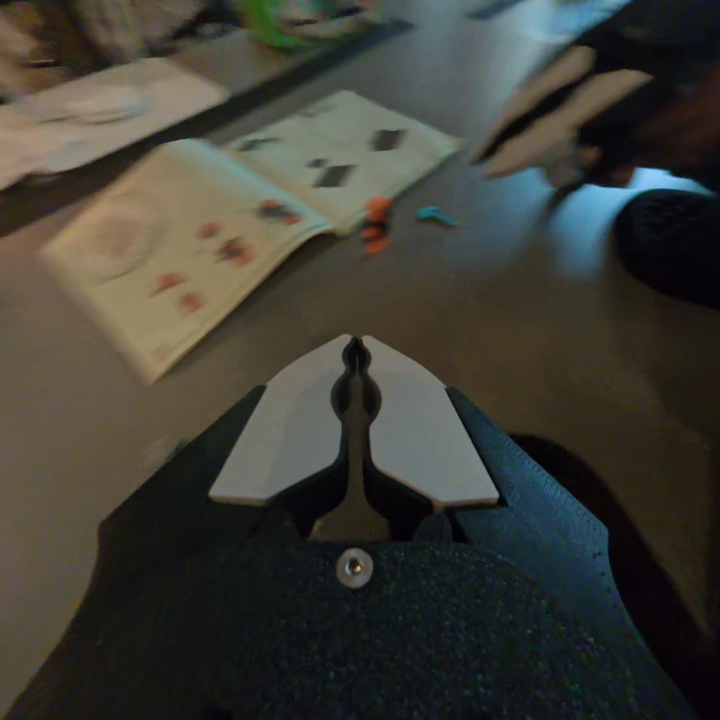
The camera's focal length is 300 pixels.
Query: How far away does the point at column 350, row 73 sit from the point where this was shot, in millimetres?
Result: about 411 mm
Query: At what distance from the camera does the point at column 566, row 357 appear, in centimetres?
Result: about 22 cm
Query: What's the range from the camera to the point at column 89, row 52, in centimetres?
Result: about 128 cm
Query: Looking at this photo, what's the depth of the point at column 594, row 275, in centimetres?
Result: about 26 cm
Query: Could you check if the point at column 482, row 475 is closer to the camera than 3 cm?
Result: nope
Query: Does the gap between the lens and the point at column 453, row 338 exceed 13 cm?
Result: yep
